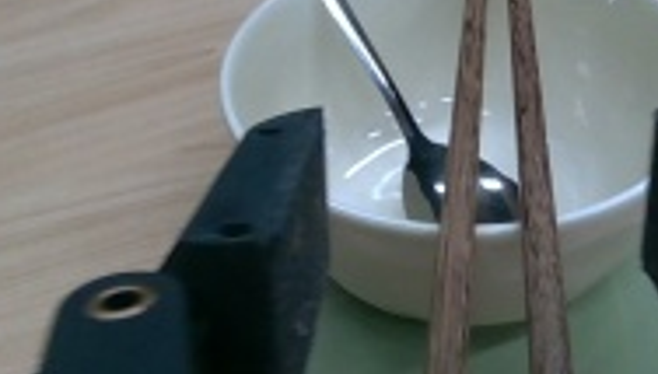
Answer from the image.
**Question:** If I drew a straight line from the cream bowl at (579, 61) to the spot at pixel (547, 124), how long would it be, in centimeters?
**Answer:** 2.3

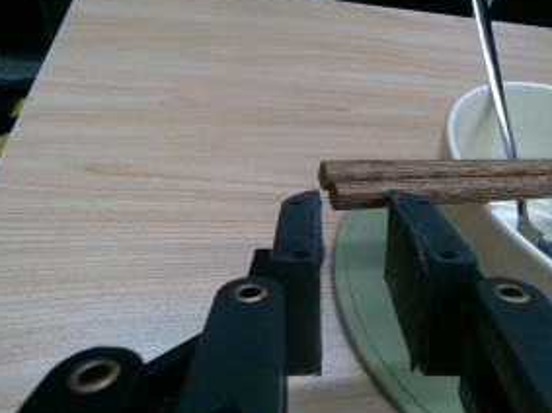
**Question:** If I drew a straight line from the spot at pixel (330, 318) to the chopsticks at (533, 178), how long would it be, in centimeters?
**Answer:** 8.9

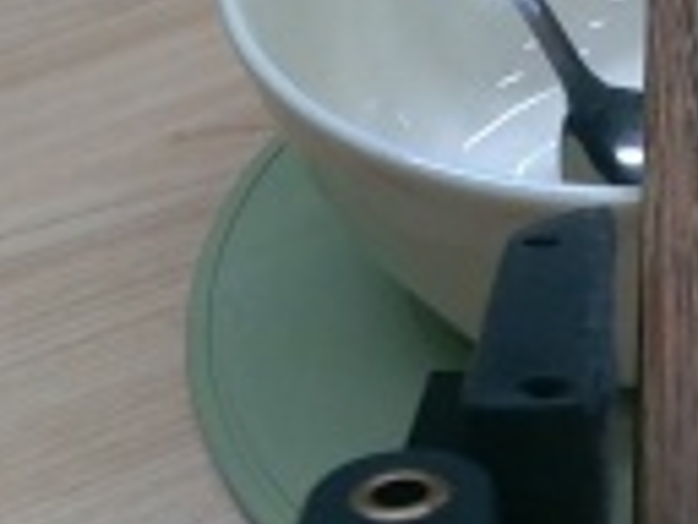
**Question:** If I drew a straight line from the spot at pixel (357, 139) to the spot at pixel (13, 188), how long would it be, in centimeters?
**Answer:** 13.7

